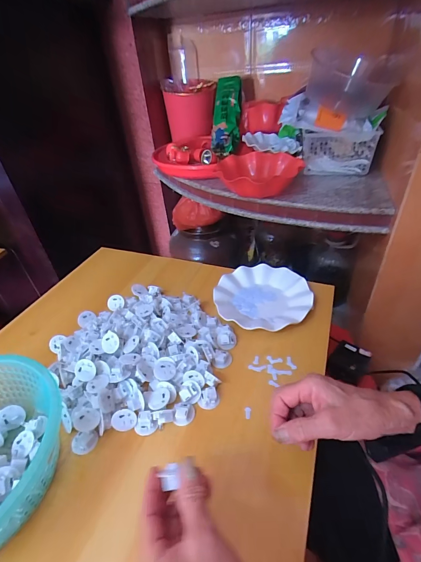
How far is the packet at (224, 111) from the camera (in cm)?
101.1
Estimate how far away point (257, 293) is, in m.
0.58
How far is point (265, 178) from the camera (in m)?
0.78
